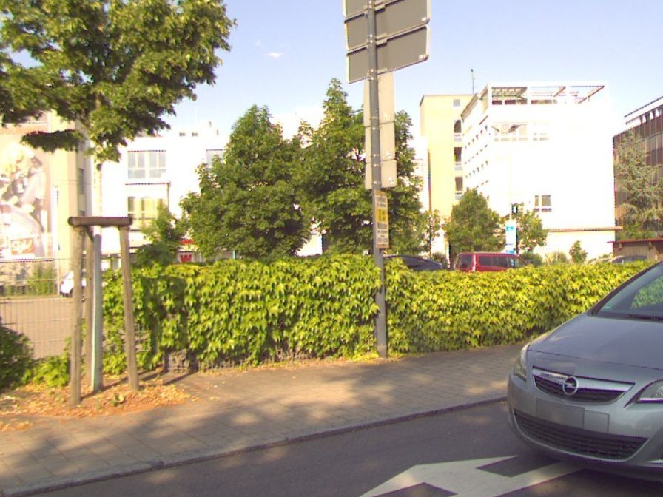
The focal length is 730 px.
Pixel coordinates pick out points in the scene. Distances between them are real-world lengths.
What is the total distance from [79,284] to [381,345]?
3.97 metres

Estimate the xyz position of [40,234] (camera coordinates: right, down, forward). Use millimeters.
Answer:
(-23379, -1052, 62234)

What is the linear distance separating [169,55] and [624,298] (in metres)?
4.18

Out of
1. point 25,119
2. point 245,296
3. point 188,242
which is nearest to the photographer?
point 25,119

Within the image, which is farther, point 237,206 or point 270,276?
point 237,206

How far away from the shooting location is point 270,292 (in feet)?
28.0

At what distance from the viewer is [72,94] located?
7.00m

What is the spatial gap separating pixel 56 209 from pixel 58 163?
361 cm

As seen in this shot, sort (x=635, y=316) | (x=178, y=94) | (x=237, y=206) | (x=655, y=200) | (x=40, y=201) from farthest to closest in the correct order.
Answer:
1. (x=655, y=200)
2. (x=40, y=201)
3. (x=237, y=206)
4. (x=178, y=94)
5. (x=635, y=316)

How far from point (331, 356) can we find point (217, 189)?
60.2ft

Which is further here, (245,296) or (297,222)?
(297,222)

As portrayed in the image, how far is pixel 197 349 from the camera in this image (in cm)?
822

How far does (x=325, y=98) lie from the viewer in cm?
1906

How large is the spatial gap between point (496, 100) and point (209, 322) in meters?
74.4

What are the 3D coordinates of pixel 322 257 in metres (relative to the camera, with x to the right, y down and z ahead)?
(-0.09, 0.11, 9.09)

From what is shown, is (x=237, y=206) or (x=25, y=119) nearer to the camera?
(x=25, y=119)

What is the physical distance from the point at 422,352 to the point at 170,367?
3.17m

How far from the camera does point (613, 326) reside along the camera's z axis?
4927mm

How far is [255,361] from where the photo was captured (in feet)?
28.2

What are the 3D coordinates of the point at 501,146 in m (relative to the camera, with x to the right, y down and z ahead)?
(17.13, -9.87, 72.39)

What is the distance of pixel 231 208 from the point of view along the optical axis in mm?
25922

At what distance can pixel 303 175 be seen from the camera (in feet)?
61.6

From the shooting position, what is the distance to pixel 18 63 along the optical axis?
20.5 feet
